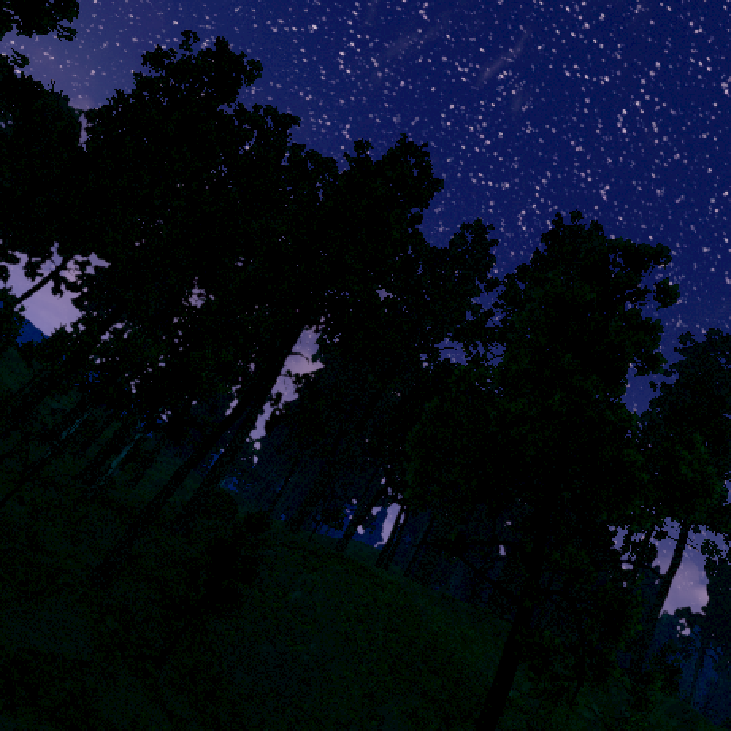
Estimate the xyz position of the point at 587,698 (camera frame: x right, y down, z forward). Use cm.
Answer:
(1524, 2248, 3405)

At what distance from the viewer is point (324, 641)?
26807mm

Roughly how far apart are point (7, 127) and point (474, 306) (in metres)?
77.8

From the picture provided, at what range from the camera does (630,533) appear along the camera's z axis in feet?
163

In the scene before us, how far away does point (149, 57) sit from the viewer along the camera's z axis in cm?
3162

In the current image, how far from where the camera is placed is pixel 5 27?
32964 millimetres

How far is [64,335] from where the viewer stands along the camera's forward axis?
170ft

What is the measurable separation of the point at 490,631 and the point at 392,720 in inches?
621

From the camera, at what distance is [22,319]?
70993mm

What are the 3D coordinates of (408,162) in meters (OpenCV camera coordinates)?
(3.94, -17.76, 43.26)

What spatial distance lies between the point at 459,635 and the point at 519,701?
5.65 meters

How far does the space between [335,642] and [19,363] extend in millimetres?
69574

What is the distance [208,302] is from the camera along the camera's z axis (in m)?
23.6

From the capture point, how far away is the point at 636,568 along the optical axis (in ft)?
152

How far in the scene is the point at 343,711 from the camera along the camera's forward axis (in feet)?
79.0

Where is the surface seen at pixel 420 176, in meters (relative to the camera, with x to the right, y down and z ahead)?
(5.22, -17.10, 44.74)
